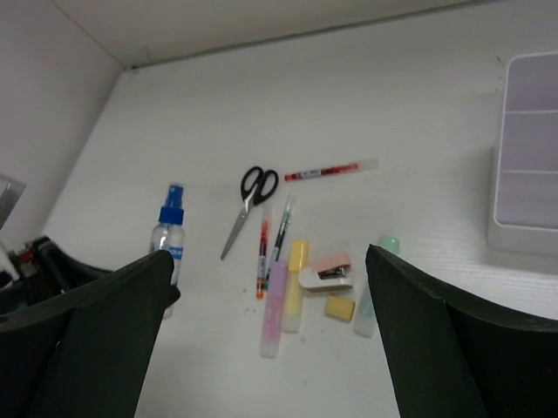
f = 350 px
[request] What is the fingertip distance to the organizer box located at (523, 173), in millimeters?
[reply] 288
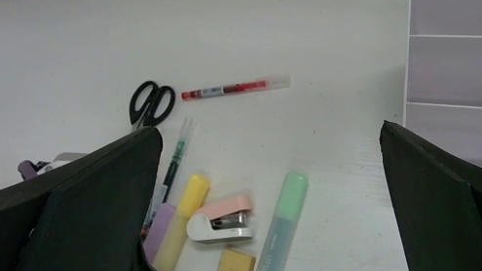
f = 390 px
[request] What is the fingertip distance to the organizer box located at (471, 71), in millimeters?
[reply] 249
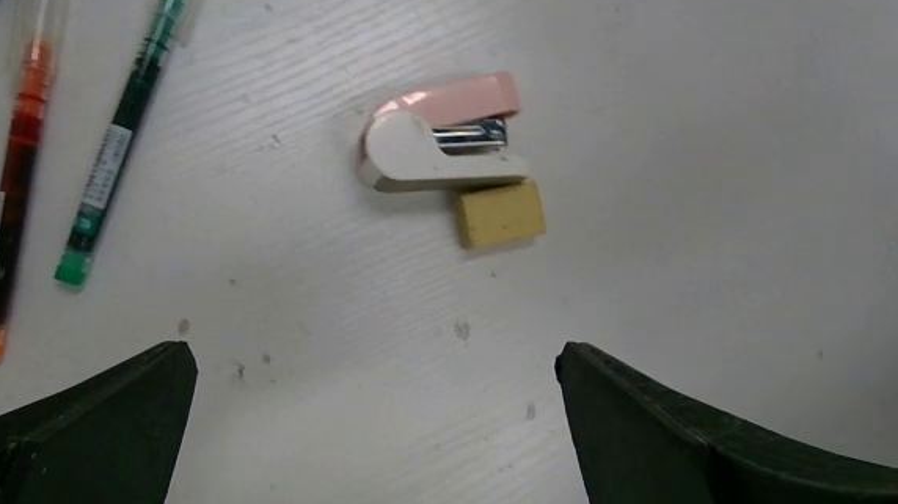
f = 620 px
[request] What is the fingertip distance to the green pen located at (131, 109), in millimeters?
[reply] 138
